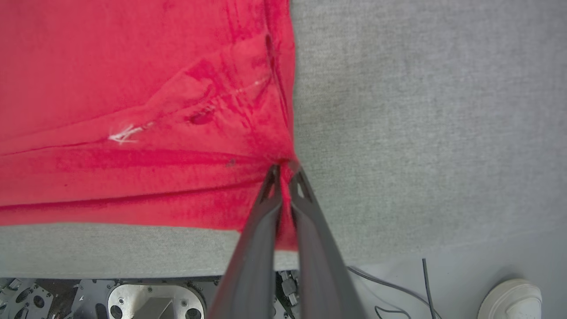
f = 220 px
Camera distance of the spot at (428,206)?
Close to 12.7cm.

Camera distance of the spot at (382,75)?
Close to 11.2cm.

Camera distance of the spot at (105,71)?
Close to 11.2cm.

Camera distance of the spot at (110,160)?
Close to 12.0cm.

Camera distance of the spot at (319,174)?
Close to 12.3cm.

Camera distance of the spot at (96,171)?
Close to 12.1cm.

